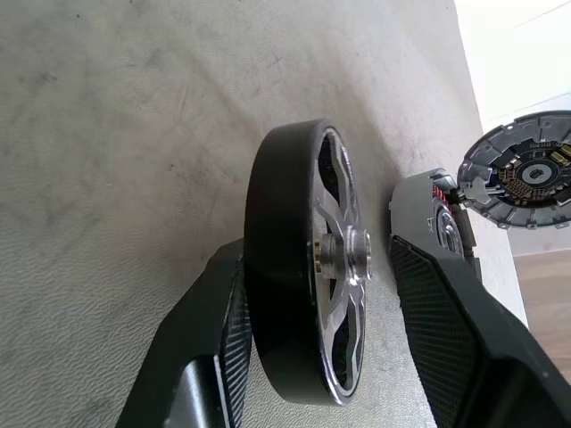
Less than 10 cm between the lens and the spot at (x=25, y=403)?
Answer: Yes.
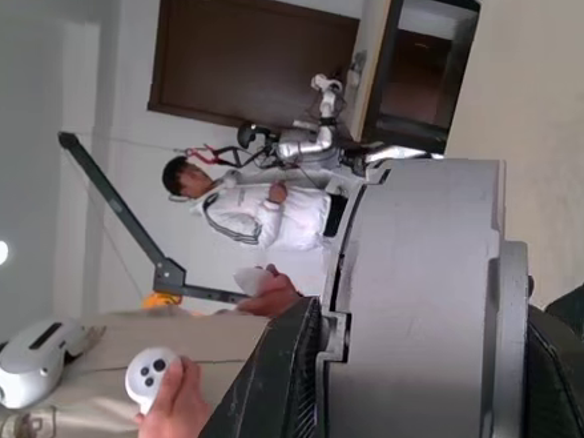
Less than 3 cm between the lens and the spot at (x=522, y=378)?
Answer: No.
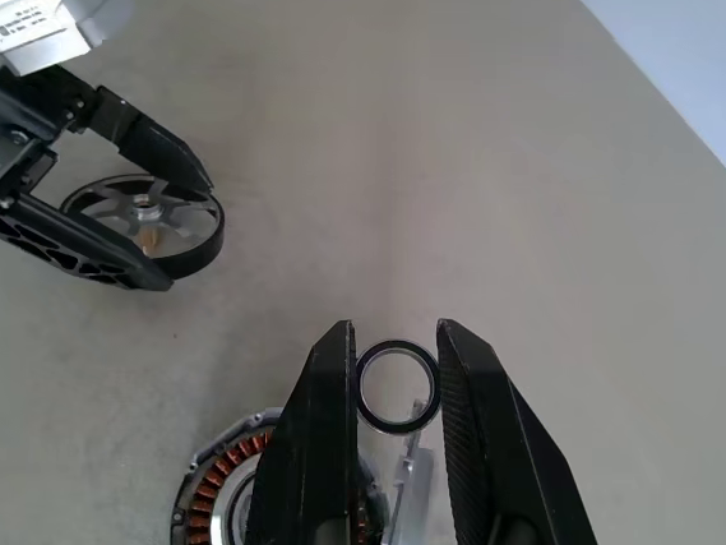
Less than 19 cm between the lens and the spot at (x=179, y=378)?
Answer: No.
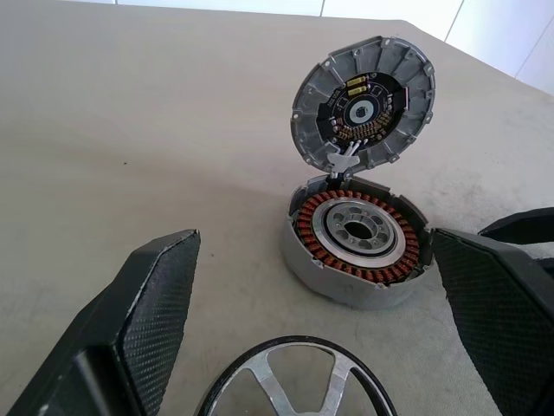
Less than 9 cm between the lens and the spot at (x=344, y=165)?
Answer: No.
